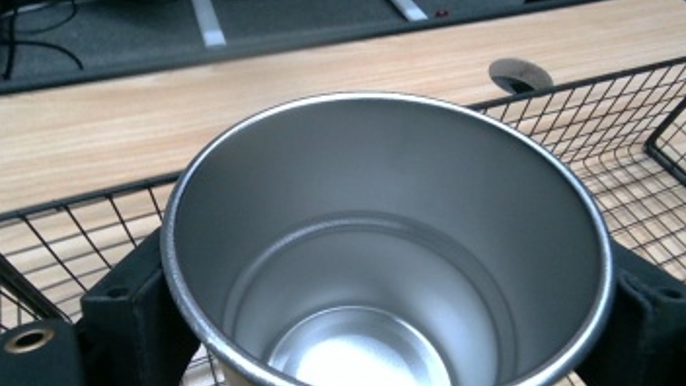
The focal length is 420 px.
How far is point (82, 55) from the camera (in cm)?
131.0
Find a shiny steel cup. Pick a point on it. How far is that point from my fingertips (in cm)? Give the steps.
Where the fingertips would meet: pixel (363, 242), depth: about 11.4 cm
Shiny steel cup: pixel (382, 281), depth: about 12.4 cm
Forward = object depth - fingertip depth = 12.4 - 11.4 = 1.0 cm
Right of the fingertips: about 0.7 cm
Down from the fingertips: about 1.2 cm
Distance = sqrt(forward^2 + right^2 + down^2) = sqrt(1.0^2 + 0.7^2 + 1.2^2) = 1.7 cm
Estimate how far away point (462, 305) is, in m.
0.106
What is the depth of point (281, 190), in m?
0.099
